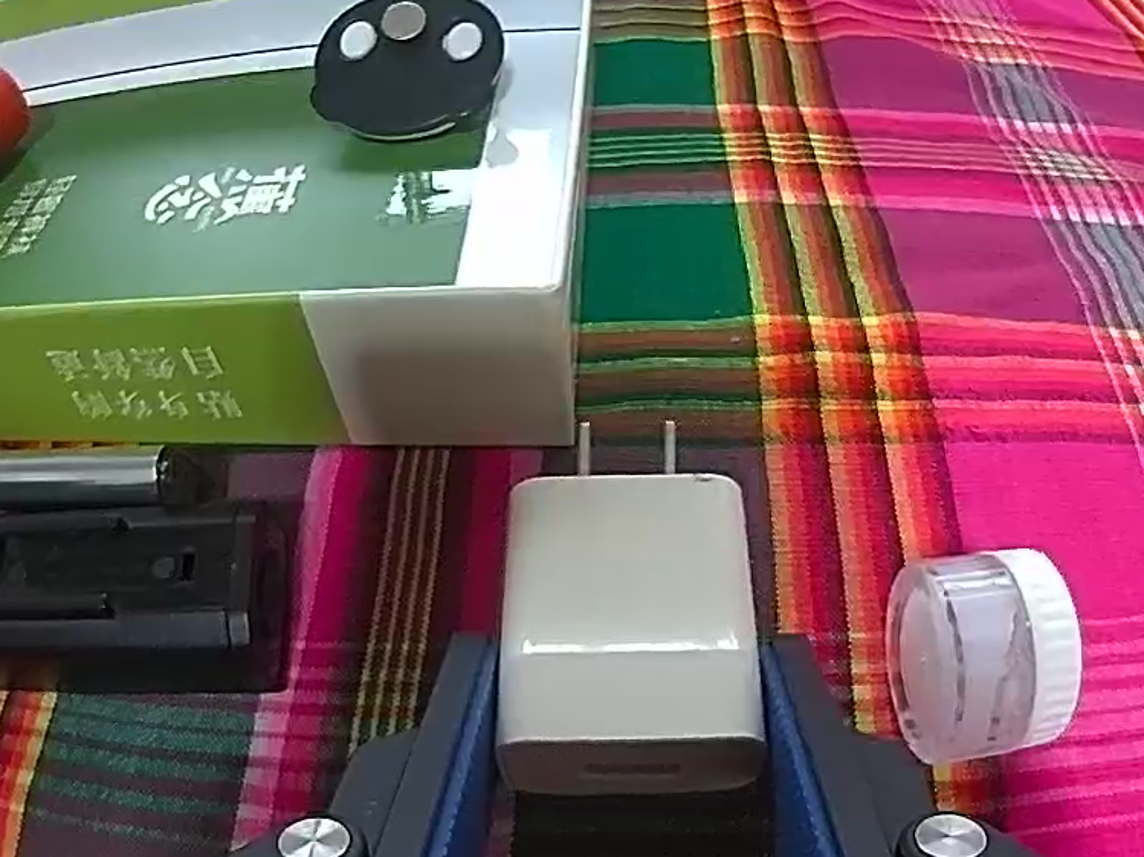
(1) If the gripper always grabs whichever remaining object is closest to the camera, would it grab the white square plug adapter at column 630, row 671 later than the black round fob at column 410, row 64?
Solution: No
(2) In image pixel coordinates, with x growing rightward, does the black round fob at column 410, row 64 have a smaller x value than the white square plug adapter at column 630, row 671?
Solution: Yes
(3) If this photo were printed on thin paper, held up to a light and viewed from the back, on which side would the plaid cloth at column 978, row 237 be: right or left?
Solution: Left
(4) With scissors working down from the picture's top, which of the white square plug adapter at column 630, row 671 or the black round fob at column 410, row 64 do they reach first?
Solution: The black round fob
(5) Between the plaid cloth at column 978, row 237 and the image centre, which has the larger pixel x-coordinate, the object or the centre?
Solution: The object
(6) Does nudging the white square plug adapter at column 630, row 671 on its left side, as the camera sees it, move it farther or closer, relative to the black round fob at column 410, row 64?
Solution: Farther
